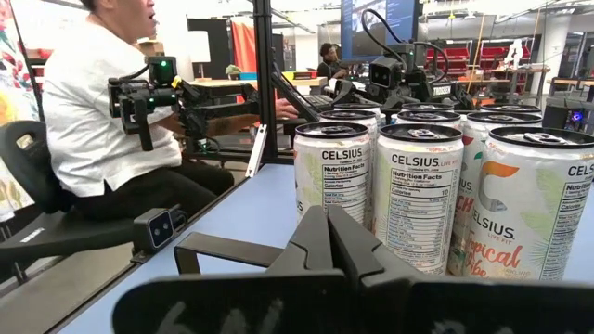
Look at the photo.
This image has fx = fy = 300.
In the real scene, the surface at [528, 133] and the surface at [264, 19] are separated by 74.4 cm, point to point.
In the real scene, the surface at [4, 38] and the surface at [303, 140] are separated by 247.5 cm, point to point.
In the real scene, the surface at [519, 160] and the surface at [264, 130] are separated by 72.4 cm, point to point.
